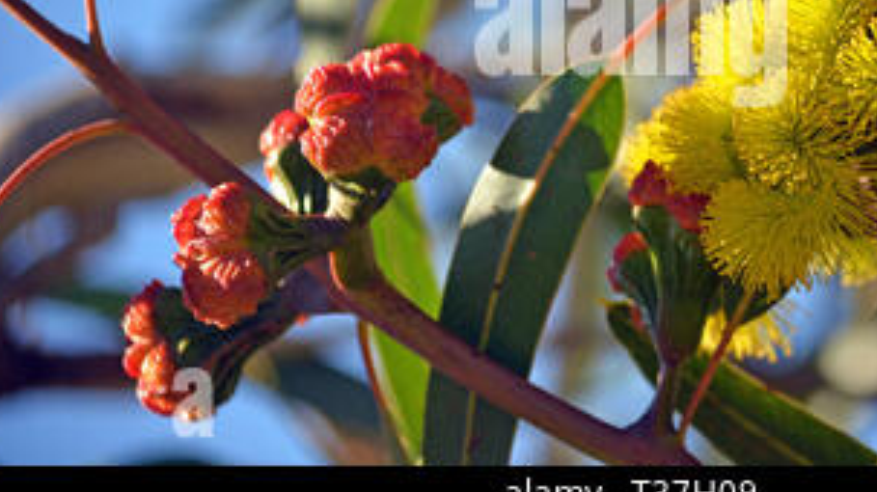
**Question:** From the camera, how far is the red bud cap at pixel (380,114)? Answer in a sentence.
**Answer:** The depth is 39.2 cm.

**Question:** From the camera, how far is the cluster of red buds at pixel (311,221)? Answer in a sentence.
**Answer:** The depth is 39.7 cm.

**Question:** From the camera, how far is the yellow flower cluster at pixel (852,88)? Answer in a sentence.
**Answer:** The depth is 37.7 cm.

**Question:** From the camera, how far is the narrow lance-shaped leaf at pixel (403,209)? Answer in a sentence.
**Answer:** The depth is 50.2 cm.

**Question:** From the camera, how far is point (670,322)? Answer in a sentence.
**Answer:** The depth is 40.9 cm.

